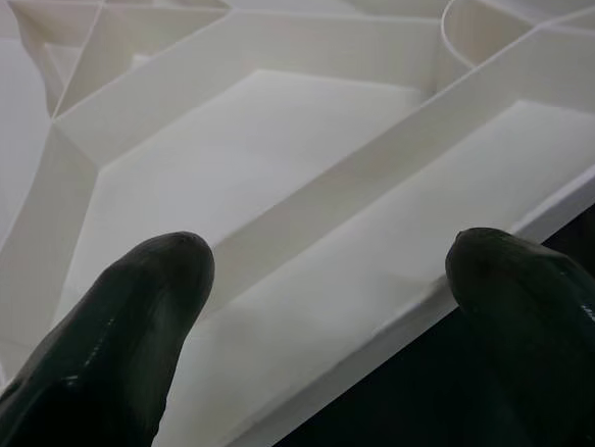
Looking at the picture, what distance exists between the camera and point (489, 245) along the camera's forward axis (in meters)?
0.09

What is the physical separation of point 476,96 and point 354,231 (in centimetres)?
6.5

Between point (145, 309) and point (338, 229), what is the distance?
9.0 centimetres

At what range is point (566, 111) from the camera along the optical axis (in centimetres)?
14.7

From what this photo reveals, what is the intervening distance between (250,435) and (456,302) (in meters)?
0.06

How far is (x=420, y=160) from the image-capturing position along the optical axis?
0.15 meters

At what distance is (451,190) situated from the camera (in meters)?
0.14

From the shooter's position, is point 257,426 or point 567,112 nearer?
point 257,426

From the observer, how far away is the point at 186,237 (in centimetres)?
9.0

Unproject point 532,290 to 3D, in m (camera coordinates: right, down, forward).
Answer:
(0.040, 0.011, 0.071)

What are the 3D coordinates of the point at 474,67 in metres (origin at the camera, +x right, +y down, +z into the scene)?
(0.066, -0.058, 0.157)

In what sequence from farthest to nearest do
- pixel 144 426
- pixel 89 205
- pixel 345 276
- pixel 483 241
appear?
pixel 89 205 > pixel 345 276 > pixel 483 241 > pixel 144 426

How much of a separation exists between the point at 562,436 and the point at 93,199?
194mm

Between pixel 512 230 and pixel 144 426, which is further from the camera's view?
pixel 512 230

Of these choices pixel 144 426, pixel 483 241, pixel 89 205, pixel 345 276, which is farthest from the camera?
pixel 89 205

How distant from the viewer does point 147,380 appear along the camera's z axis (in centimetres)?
6.5

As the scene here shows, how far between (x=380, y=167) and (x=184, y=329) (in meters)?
0.09

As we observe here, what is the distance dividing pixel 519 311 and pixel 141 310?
0.210 ft

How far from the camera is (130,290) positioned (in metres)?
0.07

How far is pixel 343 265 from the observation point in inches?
5.48

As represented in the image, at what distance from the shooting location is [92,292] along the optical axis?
6.7 cm

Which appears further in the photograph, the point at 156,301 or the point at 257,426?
the point at 257,426

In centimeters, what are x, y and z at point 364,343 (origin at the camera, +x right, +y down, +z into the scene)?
(1.6, 2.8, 9.9)
